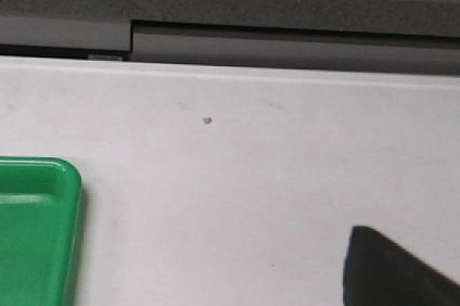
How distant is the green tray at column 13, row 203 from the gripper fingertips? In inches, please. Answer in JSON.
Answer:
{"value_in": 13.9}
